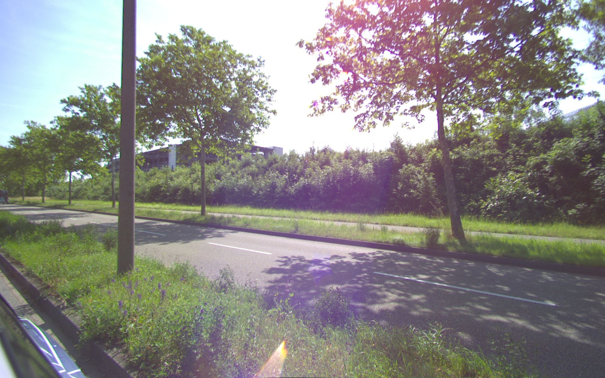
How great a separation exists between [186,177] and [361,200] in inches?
1299

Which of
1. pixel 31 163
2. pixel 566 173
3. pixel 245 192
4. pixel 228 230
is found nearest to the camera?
pixel 228 230

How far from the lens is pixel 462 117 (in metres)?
12.5

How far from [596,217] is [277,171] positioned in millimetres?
27232

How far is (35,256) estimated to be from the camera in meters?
6.16

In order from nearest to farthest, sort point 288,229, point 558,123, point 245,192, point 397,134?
point 288,229, point 558,123, point 397,134, point 245,192

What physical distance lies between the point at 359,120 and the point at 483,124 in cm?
503

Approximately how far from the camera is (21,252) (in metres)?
6.46

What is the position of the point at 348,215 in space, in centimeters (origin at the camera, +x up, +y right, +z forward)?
(-181, 338, 2106)

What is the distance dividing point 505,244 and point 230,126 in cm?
1329

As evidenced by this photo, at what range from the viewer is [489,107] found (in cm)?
1170

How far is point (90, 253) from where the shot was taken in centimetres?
675

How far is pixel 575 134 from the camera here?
2012 cm

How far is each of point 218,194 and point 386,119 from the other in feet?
87.7

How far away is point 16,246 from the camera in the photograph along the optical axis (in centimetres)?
724

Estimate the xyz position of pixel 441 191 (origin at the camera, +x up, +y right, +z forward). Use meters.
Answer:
(-0.23, 9.73, 21.21)

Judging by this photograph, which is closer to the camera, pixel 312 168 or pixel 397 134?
pixel 397 134

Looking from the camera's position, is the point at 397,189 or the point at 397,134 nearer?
the point at 397,189

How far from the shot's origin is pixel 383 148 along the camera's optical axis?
30057mm

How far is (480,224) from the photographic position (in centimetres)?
1609

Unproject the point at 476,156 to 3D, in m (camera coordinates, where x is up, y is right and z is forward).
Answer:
(2.09, 12.32, 21.63)

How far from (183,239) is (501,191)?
17.0 m
